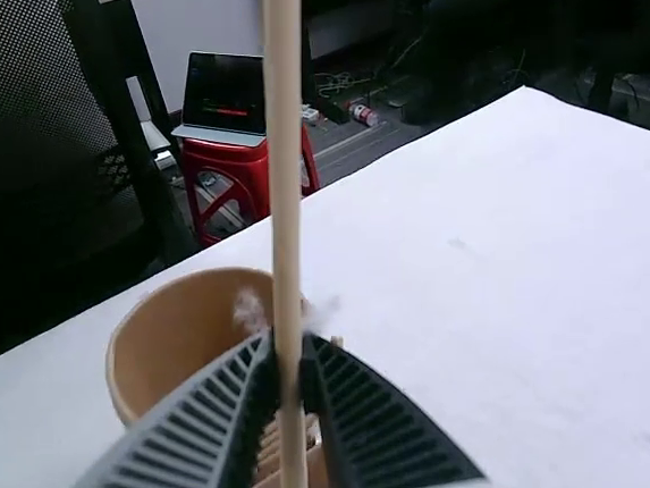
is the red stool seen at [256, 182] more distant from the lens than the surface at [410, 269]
Yes
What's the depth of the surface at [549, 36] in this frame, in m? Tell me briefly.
Close to 1.64 m.
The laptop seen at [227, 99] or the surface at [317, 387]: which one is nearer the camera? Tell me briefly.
Going with the surface at [317, 387].
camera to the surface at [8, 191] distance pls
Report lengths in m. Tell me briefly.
Around 0.64 m.
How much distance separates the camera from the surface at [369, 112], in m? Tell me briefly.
Roughly 2.18 m from the viewpoint.
